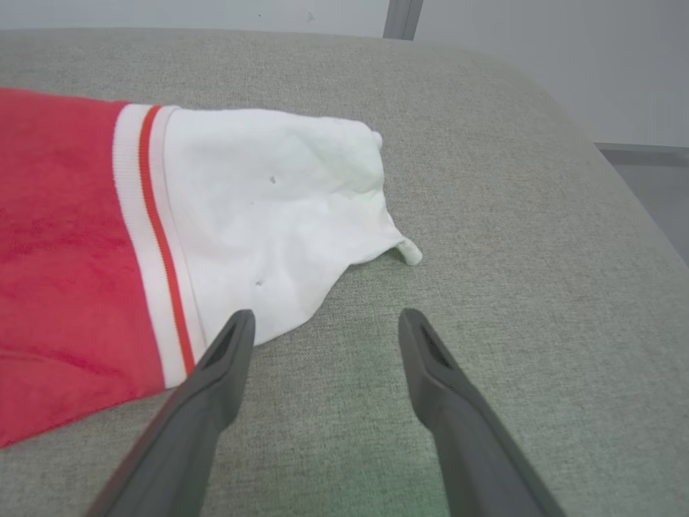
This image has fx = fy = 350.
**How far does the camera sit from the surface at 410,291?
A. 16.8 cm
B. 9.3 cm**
A

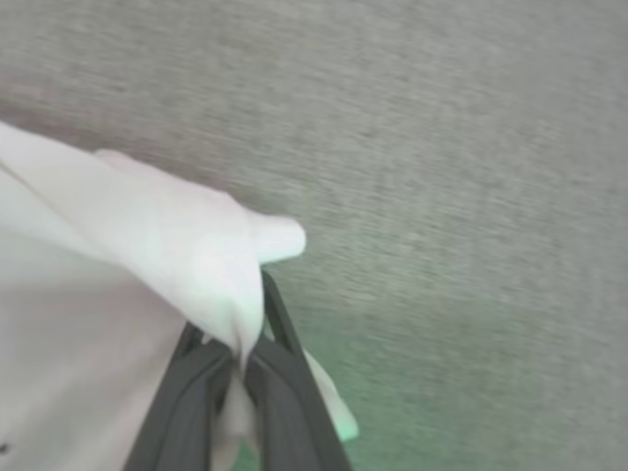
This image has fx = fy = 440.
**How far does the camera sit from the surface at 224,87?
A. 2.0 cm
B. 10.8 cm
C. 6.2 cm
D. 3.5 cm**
B

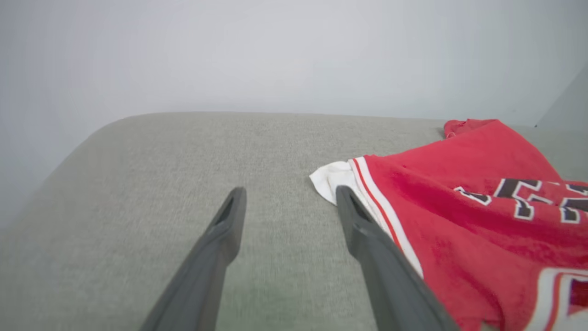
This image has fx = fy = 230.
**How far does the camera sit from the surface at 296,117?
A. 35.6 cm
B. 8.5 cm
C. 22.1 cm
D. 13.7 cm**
A

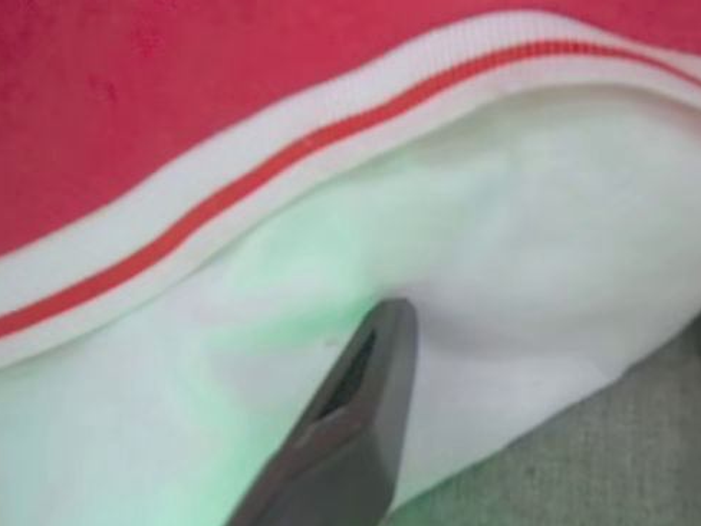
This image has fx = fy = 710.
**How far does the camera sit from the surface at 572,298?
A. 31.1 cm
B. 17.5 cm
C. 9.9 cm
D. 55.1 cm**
C

